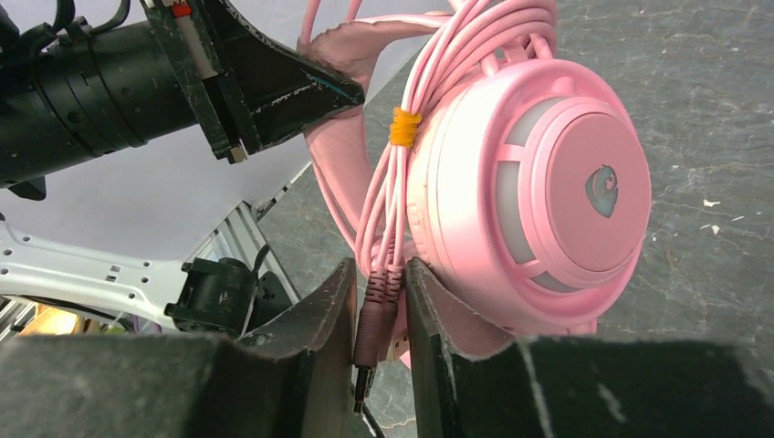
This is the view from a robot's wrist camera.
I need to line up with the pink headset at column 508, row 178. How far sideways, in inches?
right by 1.6 inches

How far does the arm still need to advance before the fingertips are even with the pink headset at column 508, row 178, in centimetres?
about 0.7 centimetres

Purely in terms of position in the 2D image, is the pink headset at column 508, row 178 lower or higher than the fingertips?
higher

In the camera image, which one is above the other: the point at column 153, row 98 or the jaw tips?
the point at column 153, row 98

